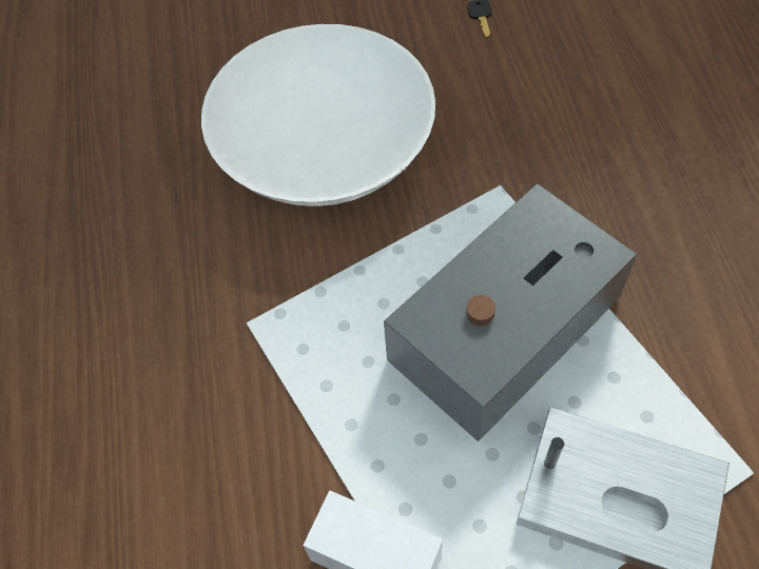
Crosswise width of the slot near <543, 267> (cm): 0.8 centimetres
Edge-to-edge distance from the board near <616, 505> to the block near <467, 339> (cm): 1.9 centimetres
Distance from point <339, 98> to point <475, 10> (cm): 14.7 centimetres
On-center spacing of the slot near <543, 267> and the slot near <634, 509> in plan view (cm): 14.3 centimetres
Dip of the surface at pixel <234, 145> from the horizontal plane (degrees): 48°
